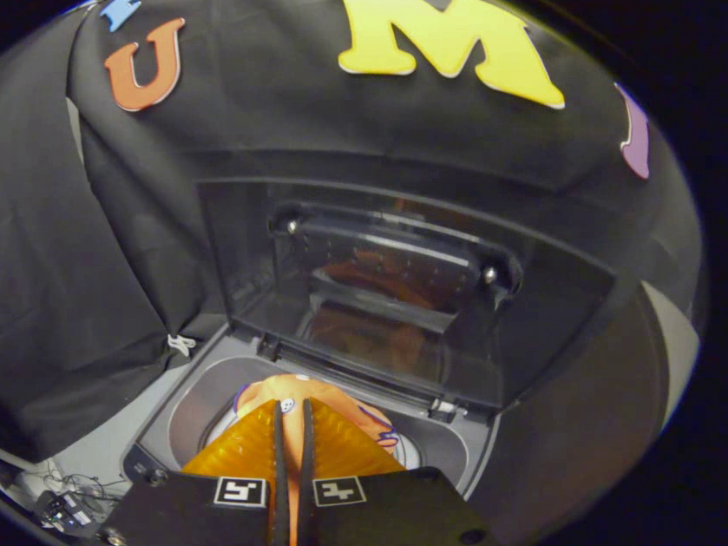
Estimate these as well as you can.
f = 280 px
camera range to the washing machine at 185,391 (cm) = 22.2
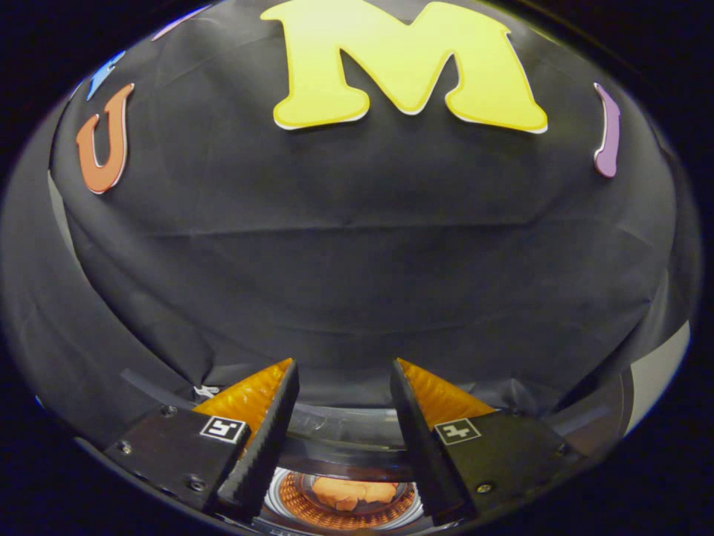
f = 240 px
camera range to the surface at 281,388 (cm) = 10.6
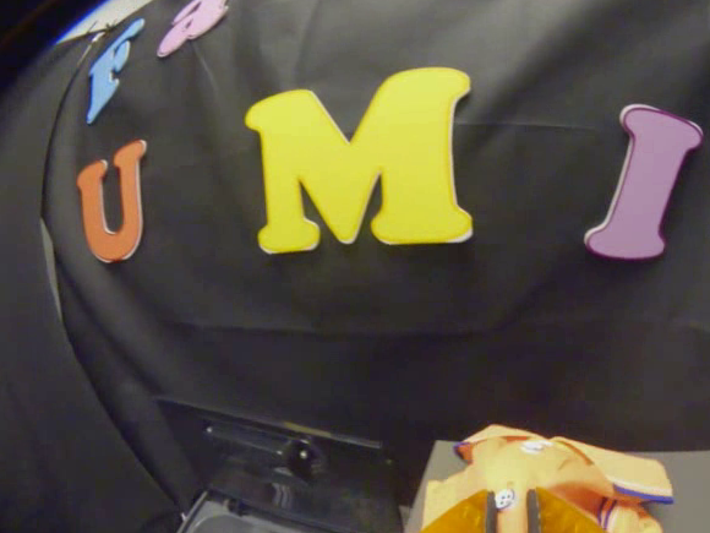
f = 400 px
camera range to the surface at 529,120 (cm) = 47.7
